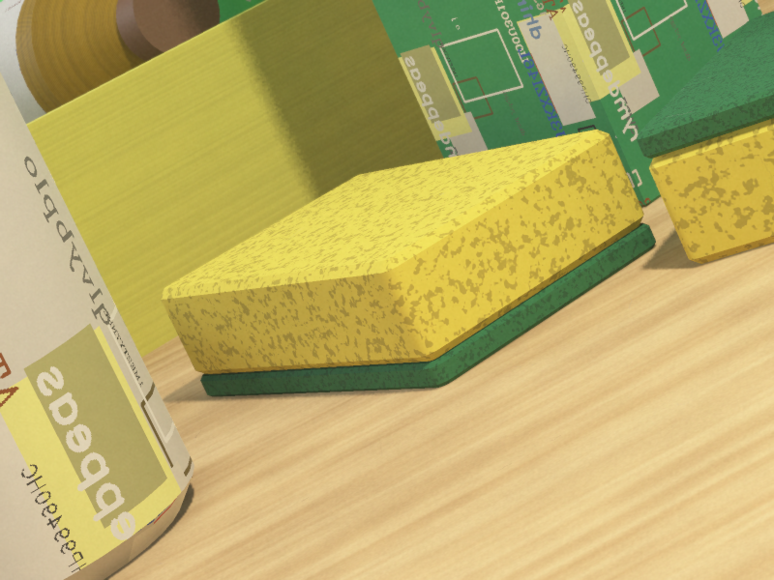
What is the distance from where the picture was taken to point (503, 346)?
1.663ft

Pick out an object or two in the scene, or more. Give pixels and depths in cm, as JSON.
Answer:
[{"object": "sponge", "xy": [411, 271], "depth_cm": 49.4}]

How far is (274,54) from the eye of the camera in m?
0.70

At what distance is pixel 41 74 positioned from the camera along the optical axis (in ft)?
2.44

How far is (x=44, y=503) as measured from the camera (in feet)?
1.51

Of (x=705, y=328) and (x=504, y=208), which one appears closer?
(x=705, y=328)

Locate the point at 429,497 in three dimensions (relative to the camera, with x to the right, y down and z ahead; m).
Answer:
(0.008, 0.039, 0.430)

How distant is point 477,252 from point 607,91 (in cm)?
8.4

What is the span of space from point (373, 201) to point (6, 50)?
0.24 metres

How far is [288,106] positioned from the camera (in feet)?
2.32

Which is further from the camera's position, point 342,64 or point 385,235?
point 342,64

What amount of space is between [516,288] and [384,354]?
0.106ft

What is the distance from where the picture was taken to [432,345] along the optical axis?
1.628 feet

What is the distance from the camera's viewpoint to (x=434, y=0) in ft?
1.94

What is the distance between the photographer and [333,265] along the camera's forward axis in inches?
20.21

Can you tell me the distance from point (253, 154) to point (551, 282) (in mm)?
201

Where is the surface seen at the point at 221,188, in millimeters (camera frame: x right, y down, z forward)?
(-50, -31, 692)

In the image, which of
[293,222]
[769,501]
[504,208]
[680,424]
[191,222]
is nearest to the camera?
[769,501]
